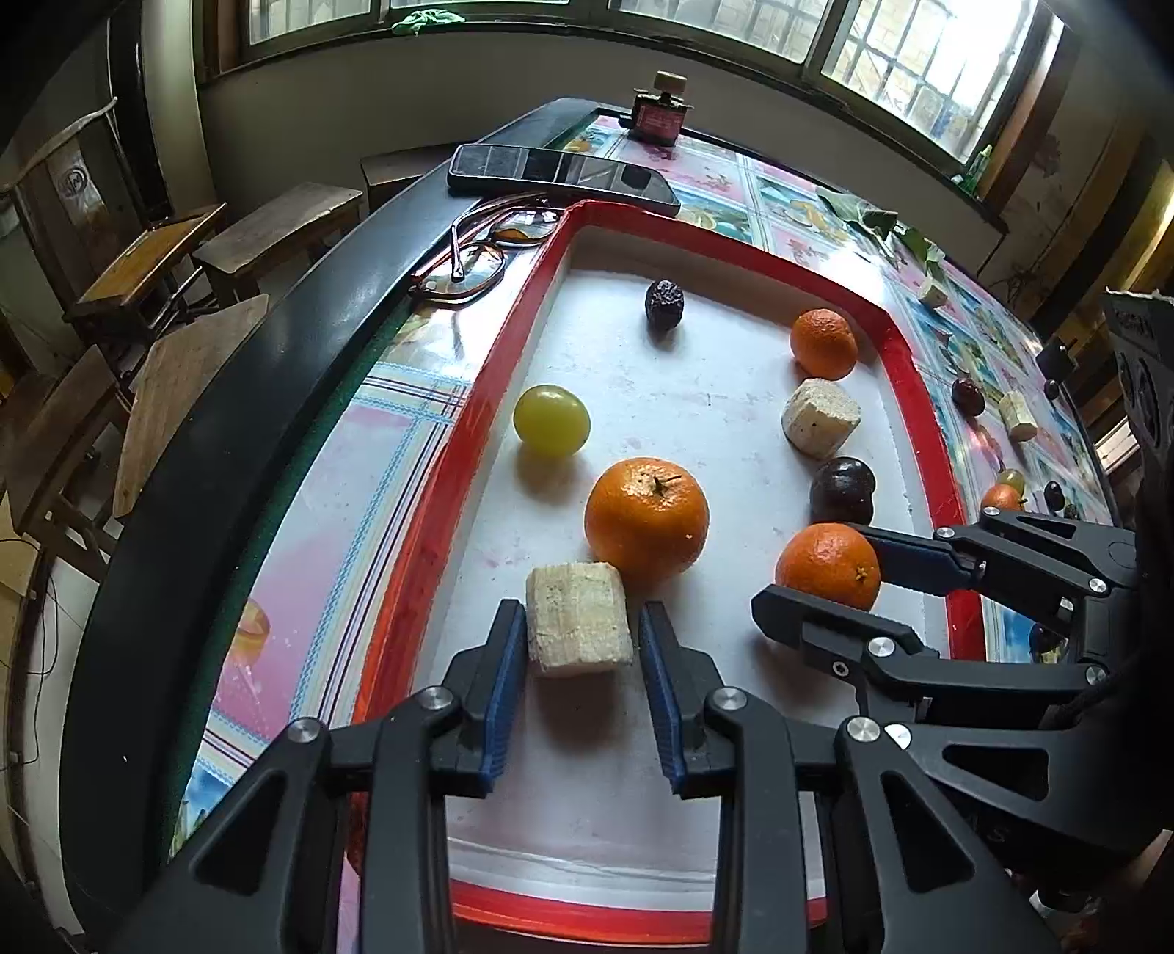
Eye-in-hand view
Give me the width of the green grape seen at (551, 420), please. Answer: 2.6 centimetres
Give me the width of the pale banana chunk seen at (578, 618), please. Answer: 2.5 centimetres
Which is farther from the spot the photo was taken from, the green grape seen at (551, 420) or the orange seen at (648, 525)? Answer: the green grape
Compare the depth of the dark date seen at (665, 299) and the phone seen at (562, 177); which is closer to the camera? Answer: the dark date
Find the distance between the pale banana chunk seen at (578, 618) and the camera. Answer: 10.5 centimetres
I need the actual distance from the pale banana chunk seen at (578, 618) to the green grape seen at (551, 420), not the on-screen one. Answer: 6.5 centimetres
